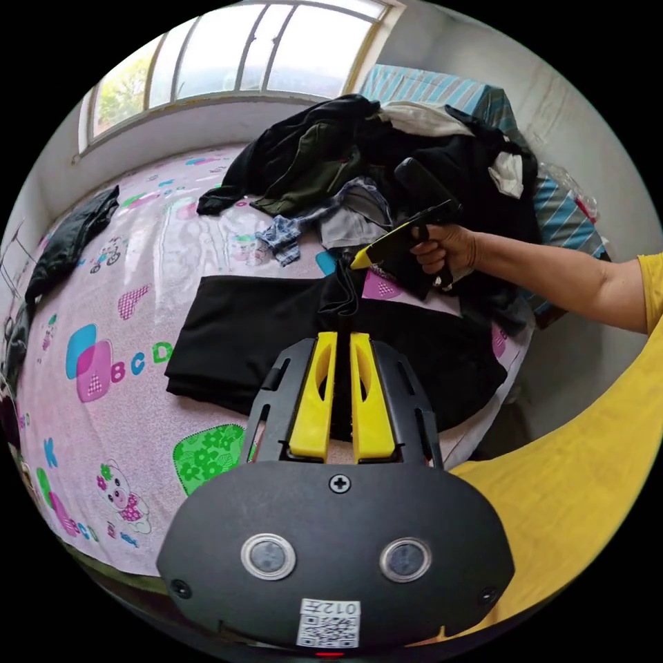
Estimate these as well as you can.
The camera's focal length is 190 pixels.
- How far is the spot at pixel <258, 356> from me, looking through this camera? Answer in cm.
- Roughly 35.9 cm.
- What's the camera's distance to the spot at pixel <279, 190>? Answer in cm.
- Roughly 63.5 cm.
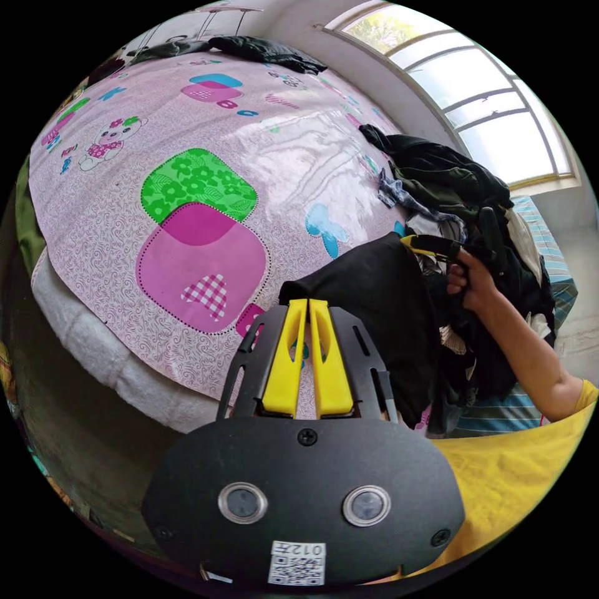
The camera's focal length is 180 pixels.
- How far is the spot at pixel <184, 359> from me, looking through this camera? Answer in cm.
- Roughly 17.1 cm.
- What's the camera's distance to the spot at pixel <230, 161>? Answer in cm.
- Roughly 23.2 cm.
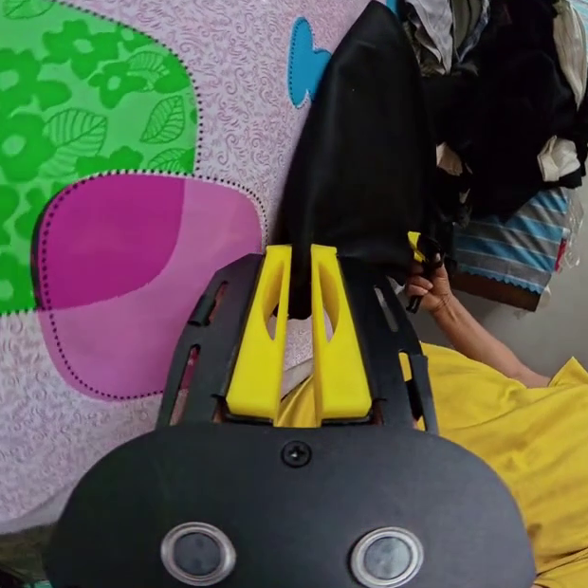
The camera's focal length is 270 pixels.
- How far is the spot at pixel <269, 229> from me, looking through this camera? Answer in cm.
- Roughly 21.8 cm.
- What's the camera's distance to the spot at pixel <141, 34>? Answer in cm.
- Roughly 8.1 cm.
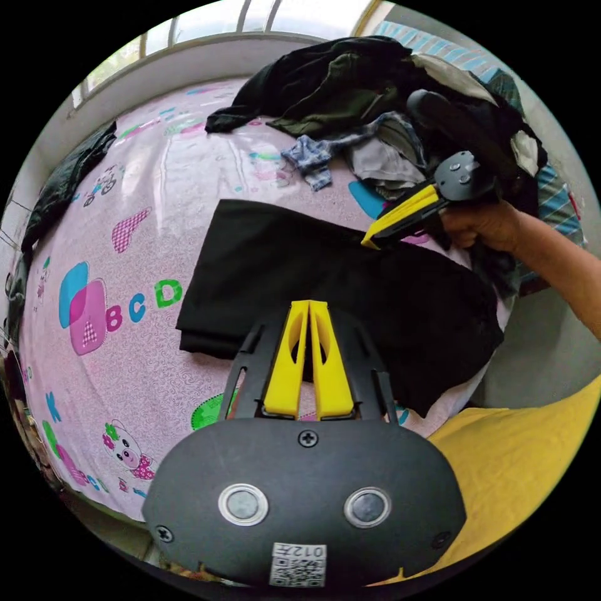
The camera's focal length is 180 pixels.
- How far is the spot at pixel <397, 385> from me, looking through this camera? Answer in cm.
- Roughly 27.8 cm.
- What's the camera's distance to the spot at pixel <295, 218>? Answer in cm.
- Roughly 28.8 cm.
